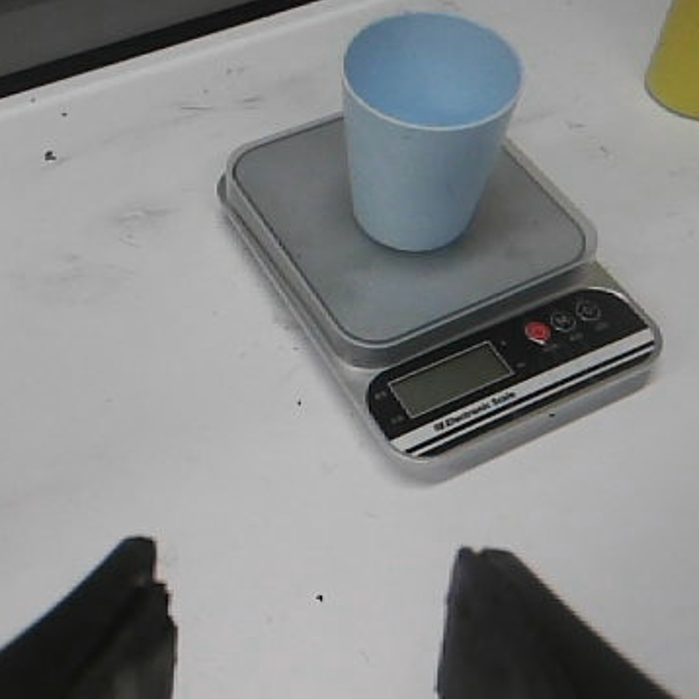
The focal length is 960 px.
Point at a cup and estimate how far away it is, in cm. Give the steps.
Location: (432, 81)
Edges: (433, 12), (433, 248)
Size in the image = 248 - 12 = 236 px
Real size ≈ 10.1 cm
Distance from the camera = focal length · real size / size in the image = 960 · 10.1 / 236 = 41.1 cm
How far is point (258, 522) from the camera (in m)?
0.405
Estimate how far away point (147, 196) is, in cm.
52.1
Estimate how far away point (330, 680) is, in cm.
36.6
